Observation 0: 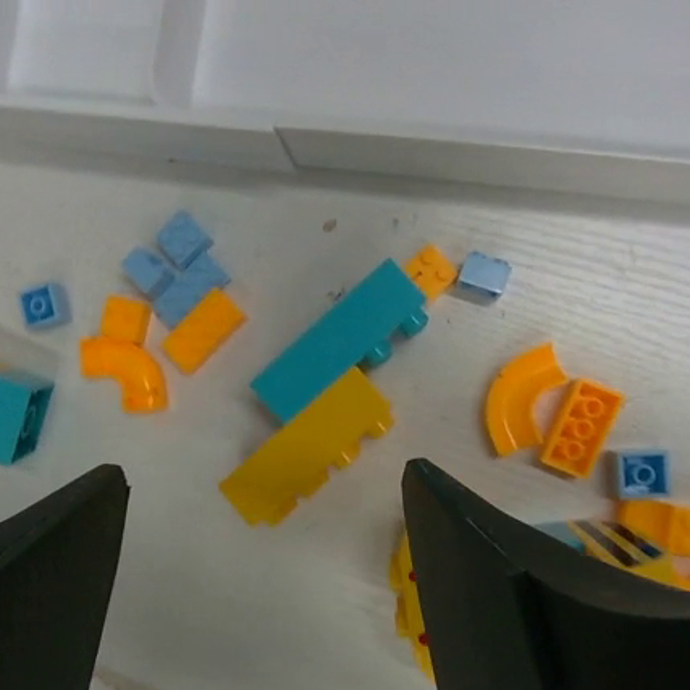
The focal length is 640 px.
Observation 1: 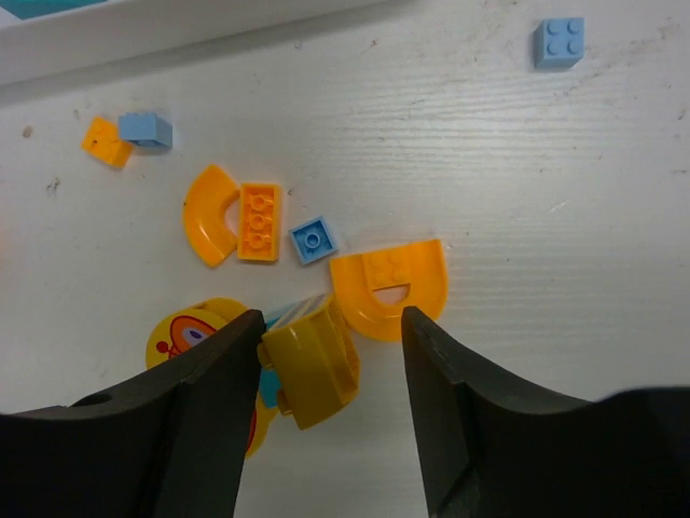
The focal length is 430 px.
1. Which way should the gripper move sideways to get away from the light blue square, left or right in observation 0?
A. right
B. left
A
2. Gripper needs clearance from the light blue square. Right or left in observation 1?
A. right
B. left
B
